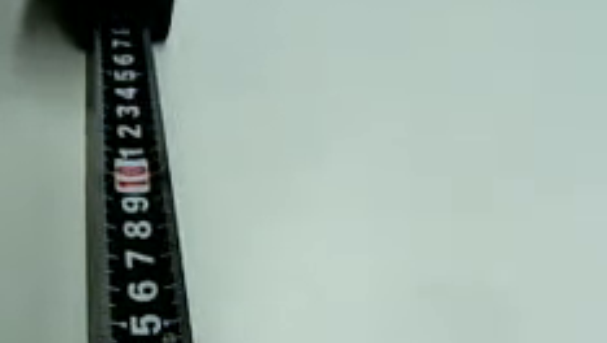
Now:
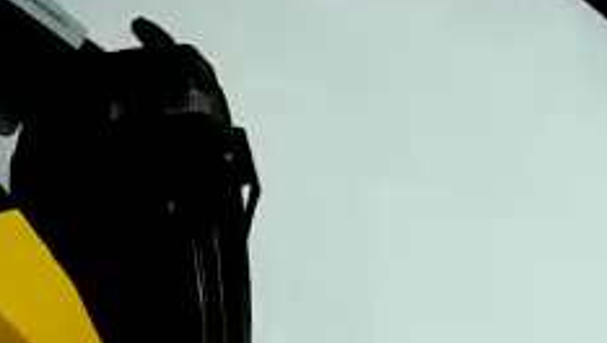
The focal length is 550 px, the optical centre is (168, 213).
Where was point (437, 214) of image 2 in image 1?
out of view
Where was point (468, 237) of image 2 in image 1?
out of view
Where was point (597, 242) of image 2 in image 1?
out of view
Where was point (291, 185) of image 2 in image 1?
out of view
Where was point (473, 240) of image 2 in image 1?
out of view
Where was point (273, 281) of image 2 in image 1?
out of view
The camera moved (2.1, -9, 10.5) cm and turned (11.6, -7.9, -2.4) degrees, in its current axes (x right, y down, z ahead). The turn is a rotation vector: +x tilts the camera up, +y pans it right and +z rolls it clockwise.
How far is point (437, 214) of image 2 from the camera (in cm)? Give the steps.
Match in image 1: out of view, so can't triangulate
Depth by eye: about 18.4 cm
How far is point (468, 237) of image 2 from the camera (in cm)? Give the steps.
Match in image 1: out of view, so can't triangulate
Depth by eye: about 17.5 cm
